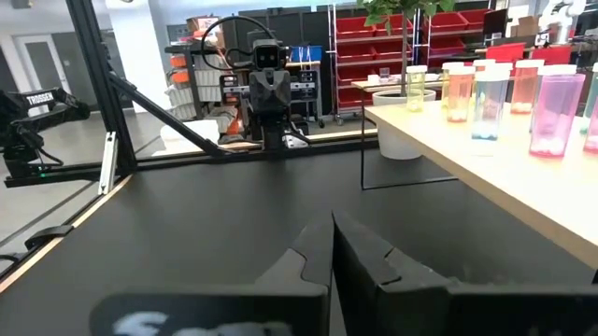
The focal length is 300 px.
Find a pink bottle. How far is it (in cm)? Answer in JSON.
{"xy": [562, 85], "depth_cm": 21.5}
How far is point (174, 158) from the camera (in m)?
0.78
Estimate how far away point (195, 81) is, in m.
2.58
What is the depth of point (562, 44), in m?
2.70
